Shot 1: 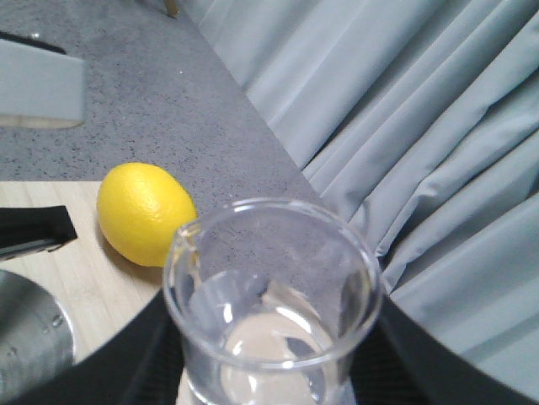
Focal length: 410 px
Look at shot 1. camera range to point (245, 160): 22.7 inches
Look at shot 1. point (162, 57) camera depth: 25.0 inches
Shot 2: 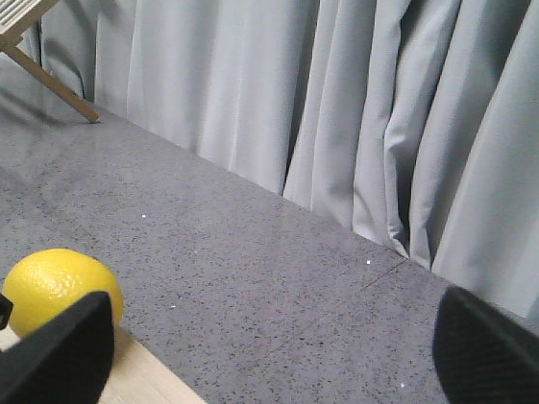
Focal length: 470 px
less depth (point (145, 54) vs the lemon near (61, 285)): the lemon near (61, 285)
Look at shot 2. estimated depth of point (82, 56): 36.5 inches
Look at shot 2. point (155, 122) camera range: 32.6 inches
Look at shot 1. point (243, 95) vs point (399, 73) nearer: point (399, 73)
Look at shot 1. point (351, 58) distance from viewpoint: 23.9 inches
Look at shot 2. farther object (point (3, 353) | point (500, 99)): point (500, 99)
